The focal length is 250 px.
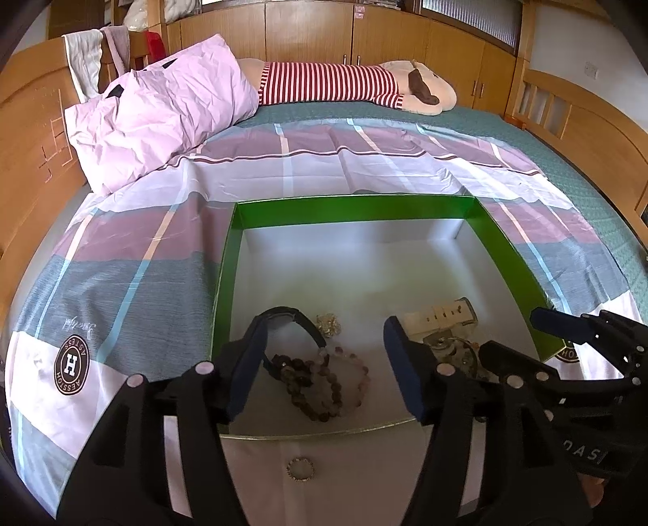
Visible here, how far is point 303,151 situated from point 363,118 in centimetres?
27.6

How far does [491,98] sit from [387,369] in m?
1.639

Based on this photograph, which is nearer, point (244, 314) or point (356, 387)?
point (356, 387)

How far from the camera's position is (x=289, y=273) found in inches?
10.44

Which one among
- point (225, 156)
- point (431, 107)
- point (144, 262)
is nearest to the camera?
point (144, 262)

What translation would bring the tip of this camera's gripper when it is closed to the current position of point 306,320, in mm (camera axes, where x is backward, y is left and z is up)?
(-78, 15, -19)

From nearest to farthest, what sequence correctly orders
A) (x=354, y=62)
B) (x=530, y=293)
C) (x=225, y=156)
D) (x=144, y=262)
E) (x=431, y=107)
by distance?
(x=530, y=293) < (x=144, y=262) < (x=225, y=156) < (x=431, y=107) < (x=354, y=62)

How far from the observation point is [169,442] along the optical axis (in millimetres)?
137

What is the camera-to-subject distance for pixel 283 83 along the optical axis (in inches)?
28.22

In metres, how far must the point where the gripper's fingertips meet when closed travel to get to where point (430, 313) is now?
0.092

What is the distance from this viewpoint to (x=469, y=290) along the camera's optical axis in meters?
0.254

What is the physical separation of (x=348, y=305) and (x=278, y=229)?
108 mm

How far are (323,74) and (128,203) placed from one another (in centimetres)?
78.0

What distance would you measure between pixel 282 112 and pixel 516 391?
83.2cm

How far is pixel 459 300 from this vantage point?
17.9 cm

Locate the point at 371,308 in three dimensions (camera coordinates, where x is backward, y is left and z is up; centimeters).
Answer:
(-24.0, -4.7, -5.0)

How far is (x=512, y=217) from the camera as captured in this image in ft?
1.168

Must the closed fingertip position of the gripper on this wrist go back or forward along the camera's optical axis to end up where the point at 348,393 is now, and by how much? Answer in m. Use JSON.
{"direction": "forward", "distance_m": 0.051}

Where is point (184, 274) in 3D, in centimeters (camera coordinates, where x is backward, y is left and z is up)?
(-25.8, 16.3, -2.0)

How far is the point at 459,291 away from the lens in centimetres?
25.3

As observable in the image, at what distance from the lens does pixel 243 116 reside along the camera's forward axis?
0.606 meters

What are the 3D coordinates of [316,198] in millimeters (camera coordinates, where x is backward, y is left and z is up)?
(-239, 7, 57)

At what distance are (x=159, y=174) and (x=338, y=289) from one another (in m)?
0.461

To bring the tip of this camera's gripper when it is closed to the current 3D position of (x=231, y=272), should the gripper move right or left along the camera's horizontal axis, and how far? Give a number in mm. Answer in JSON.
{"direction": "left", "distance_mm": 79}

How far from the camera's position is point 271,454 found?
5.73 inches

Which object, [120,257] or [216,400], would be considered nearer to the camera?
[216,400]

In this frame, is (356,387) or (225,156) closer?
(356,387)
